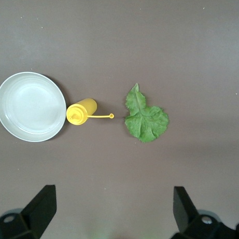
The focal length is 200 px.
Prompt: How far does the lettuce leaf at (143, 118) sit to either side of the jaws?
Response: right 5.5 centimetres

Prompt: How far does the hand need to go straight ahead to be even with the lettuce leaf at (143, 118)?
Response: ~41.4 centimetres

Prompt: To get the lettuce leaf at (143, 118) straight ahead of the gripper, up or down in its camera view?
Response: up

